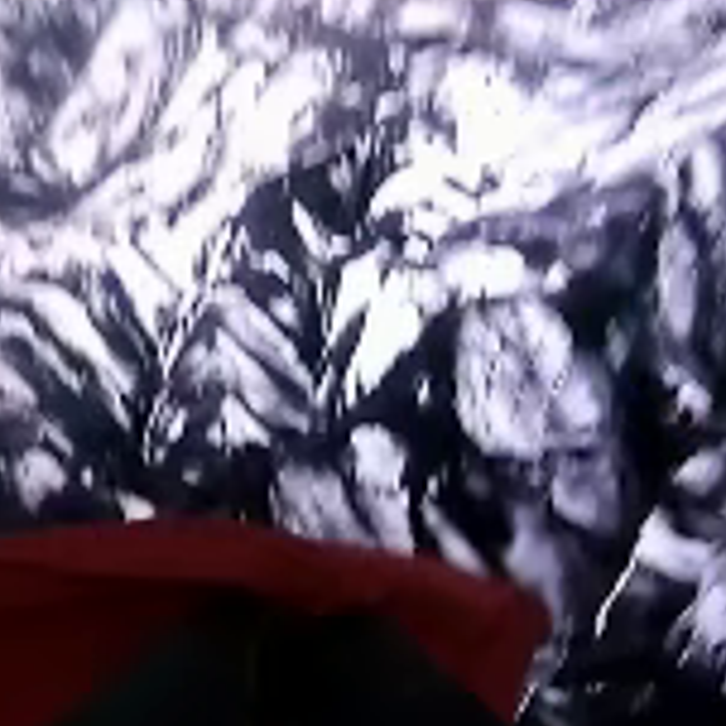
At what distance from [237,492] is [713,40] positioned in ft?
1.05

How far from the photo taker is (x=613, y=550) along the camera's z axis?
1.728 feet

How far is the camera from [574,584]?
1.722 ft

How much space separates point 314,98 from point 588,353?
19.4 centimetres

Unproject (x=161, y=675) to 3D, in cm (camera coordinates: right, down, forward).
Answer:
(-2.2, 3.4, 11.7)

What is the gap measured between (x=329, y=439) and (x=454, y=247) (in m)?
0.12

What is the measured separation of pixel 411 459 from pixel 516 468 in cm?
5.1

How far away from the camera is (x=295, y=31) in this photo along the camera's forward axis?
0.60 meters

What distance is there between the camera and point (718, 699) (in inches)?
20.09

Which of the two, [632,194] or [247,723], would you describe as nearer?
[247,723]

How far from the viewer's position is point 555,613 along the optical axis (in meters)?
0.53

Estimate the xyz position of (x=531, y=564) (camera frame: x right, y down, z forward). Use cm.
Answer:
(8.0, 9.7, 53.1)

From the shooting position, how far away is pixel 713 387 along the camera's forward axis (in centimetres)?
53.5

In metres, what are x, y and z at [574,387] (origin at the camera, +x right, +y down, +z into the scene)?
(0.101, 0.012, 0.544)

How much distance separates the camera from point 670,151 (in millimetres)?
563

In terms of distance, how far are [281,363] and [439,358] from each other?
80mm

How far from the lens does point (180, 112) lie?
590mm

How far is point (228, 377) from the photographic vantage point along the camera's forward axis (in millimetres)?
569

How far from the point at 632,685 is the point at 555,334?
16.9 centimetres

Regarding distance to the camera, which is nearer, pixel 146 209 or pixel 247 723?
pixel 247 723

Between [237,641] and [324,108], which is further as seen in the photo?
[324,108]
